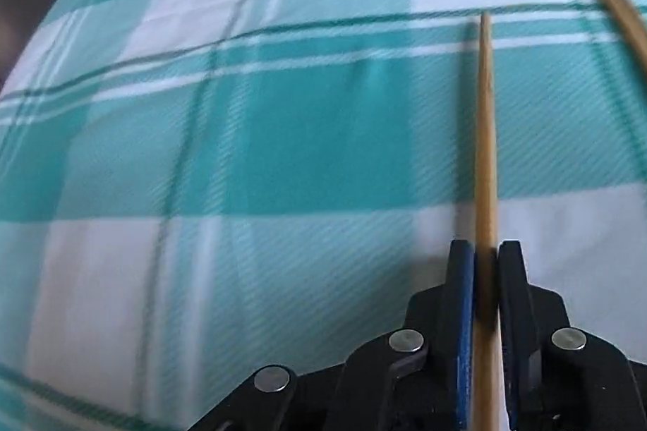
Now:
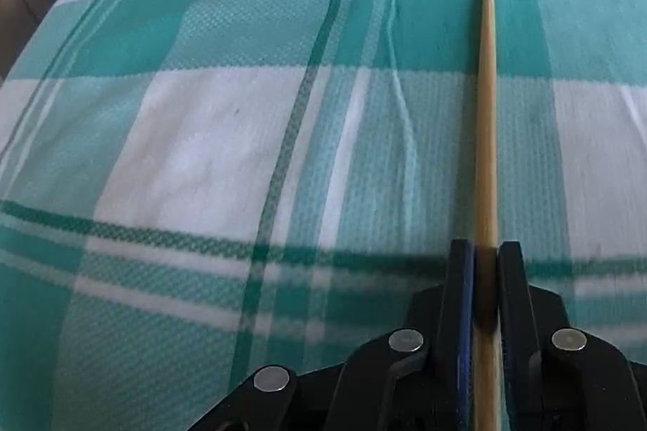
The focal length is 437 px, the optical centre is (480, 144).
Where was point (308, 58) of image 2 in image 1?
[163, 206]
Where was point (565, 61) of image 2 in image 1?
[436, 175]
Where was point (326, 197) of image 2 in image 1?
[182, 375]
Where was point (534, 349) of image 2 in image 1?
on the gripper
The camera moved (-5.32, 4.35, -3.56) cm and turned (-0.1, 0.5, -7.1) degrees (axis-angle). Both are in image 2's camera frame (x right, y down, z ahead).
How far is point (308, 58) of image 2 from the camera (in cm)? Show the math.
In image 1: (163, 206)
Lens distortion: too large to triangulate
Depth: about 16.8 cm
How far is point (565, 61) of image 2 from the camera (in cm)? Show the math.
In image 1: (436, 175)
Lens distortion: small
With the camera's turn undone = (436, 175) rotated by (0.1, -0.5, 7.1) degrees = (429, 168)
Shift in x = 429 - 565 = -136 px
Pixels from centre = 429 - 480 = -51 px
Depth = (focal length * move right - pixels from centre * move ahead) / shift = (437 * (-5.32) - (-51) * (-3.56)) / (-136) = (-2324.84 - 181.56) / (-136) = -2506.4 / (-136) = 18.4 cm
